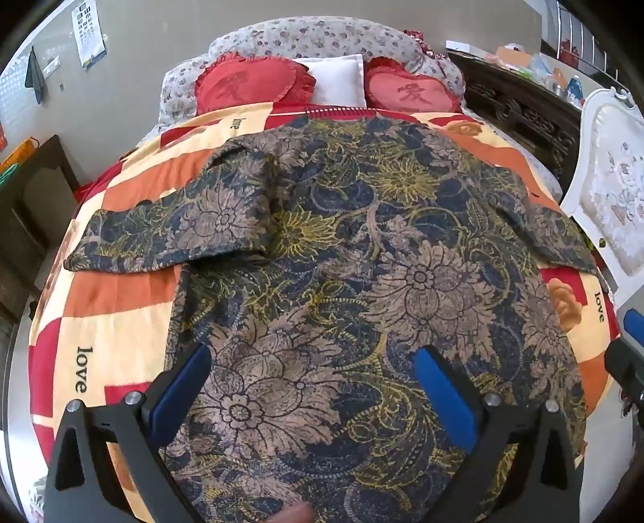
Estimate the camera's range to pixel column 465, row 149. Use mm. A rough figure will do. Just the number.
336

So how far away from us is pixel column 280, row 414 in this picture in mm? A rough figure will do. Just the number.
162

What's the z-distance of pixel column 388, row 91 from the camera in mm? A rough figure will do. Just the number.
686

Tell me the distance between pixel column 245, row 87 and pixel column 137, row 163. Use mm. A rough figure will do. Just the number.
432

